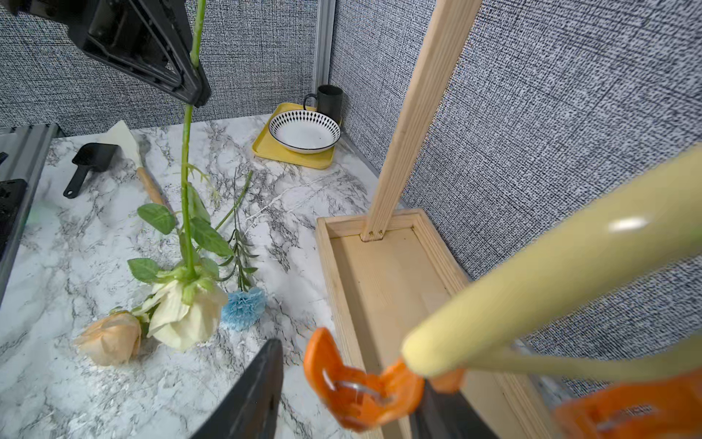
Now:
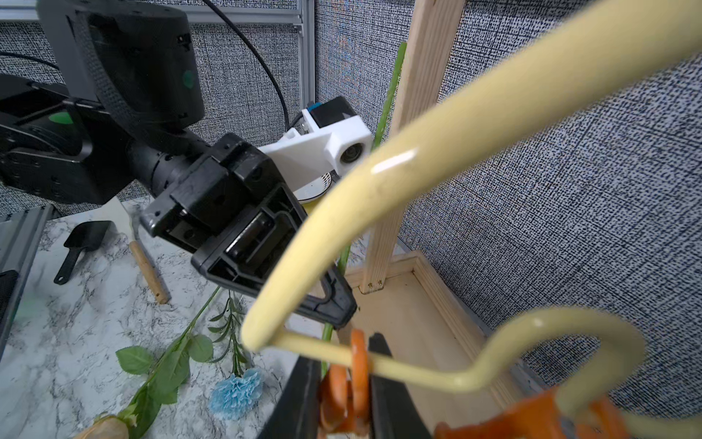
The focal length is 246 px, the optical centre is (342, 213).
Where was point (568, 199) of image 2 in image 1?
[575, 161]
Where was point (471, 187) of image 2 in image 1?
[481, 148]
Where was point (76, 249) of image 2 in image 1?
[84, 167]
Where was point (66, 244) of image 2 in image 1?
[74, 160]
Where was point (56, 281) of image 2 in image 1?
[65, 194]
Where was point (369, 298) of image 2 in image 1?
[368, 246]
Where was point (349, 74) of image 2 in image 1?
[371, 22]
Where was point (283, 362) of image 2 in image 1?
[283, 291]
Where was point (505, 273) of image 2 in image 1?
[501, 234]
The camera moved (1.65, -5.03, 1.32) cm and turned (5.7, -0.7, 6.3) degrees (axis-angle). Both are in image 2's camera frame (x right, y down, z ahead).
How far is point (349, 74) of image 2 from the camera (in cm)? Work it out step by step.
In image 1: (371, 22)
Lens distortion: small, but non-square pixels can throw off triangulation
Depth ≈ 65.0 cm
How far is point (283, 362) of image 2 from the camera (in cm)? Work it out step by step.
In image 1: (283, 291)
Lens distortion: small, but non-square pixels can throw off triangulation
Depth ≈ 40.3 cm
